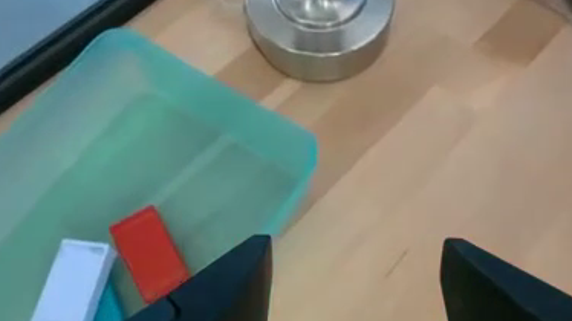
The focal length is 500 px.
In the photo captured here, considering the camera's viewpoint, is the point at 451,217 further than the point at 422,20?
No

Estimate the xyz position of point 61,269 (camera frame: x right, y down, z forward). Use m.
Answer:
(-0.146, 0.072, 0.328)

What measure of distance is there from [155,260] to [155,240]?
14 mm

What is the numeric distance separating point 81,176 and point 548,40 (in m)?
0.415

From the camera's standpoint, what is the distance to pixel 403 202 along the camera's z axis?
14.75 inches

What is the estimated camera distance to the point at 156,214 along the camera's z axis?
35.7 centimetres

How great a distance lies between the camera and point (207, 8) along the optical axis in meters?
0.458

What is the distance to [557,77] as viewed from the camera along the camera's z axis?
0.419 meters

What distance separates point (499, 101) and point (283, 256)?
22.3 centimetres

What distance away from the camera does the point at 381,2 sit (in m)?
0.415

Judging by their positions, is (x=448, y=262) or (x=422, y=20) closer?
(x=448, y=262)

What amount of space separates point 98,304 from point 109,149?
126mm

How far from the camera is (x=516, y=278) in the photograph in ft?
0.264

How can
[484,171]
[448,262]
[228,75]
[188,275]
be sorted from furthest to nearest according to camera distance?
[228,75], [484,171], [188,275], [448,262]

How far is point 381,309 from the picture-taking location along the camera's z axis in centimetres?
34.2

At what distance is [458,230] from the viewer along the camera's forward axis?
14.34 inches

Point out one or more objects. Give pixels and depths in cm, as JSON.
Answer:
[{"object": "teal tray", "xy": [199, 121], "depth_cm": 40.5}, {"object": "red block", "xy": [147, 254], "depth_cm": 34.5}, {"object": "white block", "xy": [71, 291], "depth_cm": 32.1}]

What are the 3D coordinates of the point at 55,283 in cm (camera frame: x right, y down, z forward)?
(-14.8, 8.0, 32.4)
